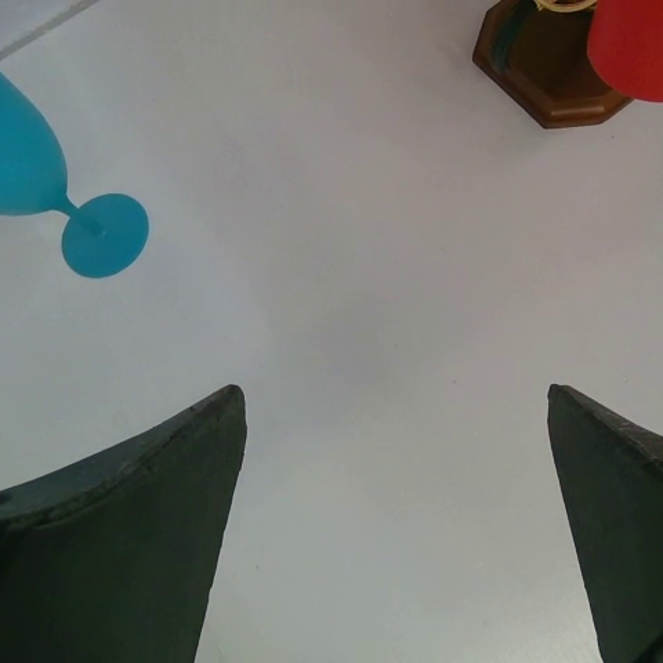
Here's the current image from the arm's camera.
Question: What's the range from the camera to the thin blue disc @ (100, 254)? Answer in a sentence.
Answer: I'd estimate 42.8 centimeters.

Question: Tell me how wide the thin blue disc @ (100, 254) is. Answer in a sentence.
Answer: I'd say 7.4 centimeters.

